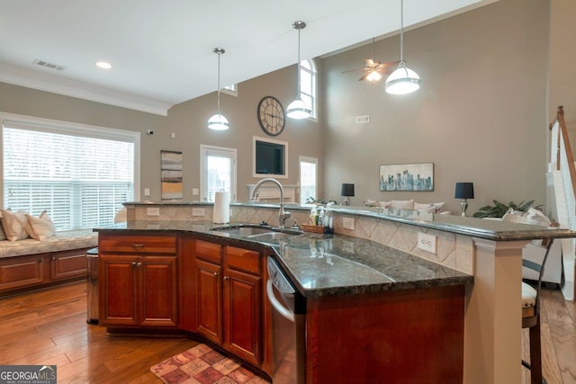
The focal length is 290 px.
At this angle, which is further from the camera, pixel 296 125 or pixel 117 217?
pixel 296 125

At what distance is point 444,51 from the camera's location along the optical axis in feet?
20.7

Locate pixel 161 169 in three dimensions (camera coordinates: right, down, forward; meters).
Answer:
(-2.18, -0.39, 4.91)

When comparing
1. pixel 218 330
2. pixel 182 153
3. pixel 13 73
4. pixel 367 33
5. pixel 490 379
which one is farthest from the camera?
pixel 182 153

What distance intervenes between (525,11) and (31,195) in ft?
28.6

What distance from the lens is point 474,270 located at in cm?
109

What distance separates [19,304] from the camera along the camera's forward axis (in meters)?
3.01

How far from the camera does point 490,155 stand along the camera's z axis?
18.9 ft

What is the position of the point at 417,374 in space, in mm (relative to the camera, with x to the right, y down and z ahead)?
(485, 686, 1071)

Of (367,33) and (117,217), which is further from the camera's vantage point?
(117,217)

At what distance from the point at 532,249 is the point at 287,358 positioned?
12.2ft

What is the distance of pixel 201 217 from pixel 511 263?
2507mm

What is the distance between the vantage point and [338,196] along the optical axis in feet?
26.4

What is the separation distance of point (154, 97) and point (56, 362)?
374cm

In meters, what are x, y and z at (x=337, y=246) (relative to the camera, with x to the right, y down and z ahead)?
(0.28, 0.31, 1.63)

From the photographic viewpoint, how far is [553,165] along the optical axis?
4.04 metres

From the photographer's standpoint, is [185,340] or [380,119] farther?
[380,119]

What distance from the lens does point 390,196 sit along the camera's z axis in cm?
700

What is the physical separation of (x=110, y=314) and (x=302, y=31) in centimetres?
303

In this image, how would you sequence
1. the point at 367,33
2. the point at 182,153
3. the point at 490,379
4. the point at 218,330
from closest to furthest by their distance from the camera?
1. the point at 490,379
2. the point at 218,330
3. the point at 367,33
4. the point at 182,153

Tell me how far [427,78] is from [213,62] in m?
5.24

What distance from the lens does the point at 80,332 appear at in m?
2.41

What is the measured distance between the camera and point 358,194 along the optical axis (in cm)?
761
